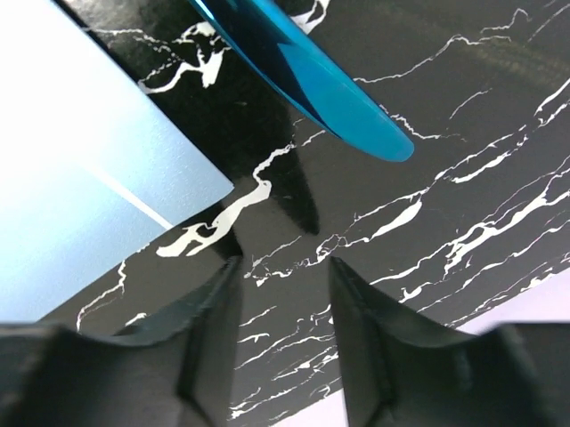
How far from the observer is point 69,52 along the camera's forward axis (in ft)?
0.28

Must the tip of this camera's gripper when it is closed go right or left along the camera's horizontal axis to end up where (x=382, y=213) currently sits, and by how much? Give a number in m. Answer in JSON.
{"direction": "right", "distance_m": 0.044}

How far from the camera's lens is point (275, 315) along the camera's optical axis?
18.5 centimetres

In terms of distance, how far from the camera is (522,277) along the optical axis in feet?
0.77

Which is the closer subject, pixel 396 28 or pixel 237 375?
pixel 396 28

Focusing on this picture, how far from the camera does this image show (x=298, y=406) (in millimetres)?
279

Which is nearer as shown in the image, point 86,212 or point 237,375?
point 86,212

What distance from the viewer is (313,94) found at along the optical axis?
0.342 ft

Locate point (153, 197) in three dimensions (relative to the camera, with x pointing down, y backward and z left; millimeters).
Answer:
(-7, -118, 46)

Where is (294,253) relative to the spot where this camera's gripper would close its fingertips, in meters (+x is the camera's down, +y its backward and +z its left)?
(-0.003, -0.008, -0.004)

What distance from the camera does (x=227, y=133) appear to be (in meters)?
0.11

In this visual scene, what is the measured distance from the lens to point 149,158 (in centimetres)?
10.8

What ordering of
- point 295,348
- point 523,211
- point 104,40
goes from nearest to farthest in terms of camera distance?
point 104,40 < point 523,211 < point 295,348

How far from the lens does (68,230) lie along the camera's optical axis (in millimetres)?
118

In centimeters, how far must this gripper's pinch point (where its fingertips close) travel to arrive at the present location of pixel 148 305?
6.4

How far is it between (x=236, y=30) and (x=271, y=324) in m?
0.15

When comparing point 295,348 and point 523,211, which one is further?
point 295,348

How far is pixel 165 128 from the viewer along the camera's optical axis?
104mm

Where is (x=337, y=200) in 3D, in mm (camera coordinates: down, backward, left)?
(-7, -143, -20)

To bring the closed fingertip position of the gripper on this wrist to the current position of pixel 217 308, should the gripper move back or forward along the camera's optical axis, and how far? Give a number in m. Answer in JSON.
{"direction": "back", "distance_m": 0.056}

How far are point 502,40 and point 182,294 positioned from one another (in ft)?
0.51

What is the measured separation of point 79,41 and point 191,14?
0.03 m

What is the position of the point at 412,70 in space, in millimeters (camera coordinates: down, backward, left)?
(-48, -114, -41)

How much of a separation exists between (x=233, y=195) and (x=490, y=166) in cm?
11.4

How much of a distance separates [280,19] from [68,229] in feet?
0.31

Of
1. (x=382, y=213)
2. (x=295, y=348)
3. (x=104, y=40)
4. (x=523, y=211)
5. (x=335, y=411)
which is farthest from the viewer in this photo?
(x=335, y=411)
